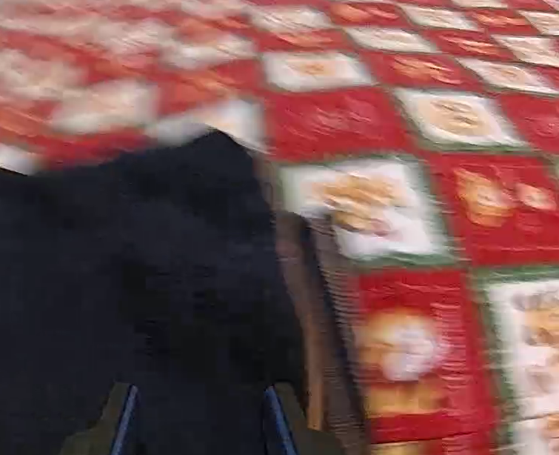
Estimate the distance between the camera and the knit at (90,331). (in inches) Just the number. 6.6
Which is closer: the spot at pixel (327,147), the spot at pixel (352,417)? spot at pixel (352,417)
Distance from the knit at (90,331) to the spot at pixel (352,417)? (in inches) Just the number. 4.3
